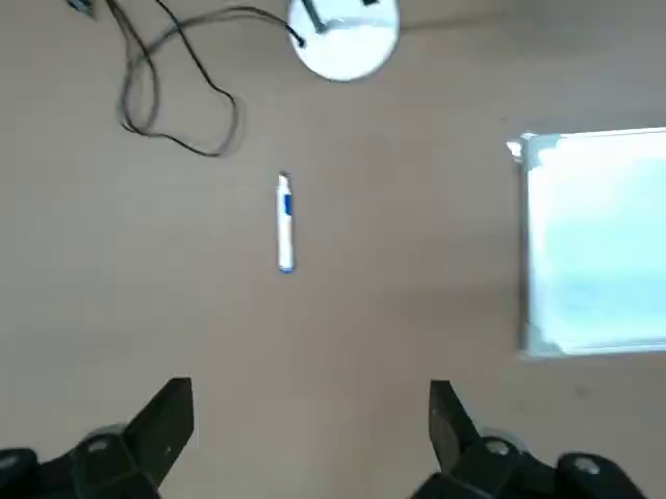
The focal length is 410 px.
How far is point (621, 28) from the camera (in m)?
0.508
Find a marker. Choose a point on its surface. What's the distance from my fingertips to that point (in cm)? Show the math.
Where the fingertips would meet: at (313, 386), depth ≈ 15.6 cm
Marker: at (285, 234), depth ≈ 55.2 cm
Ahead = object depth − fingertip depth = 55.2 − 15.6 = 39.6 cm
Right of the fingertips ≈ -5.9 cm
Down from the fingertips ≈ -7.9 cm
Straight-line distance = √(ahead² + right² + down²) = √(39.6² + (-5.9)² + (-7.9)²) = 40.8 cm
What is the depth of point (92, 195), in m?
0.561
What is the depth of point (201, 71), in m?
0.535
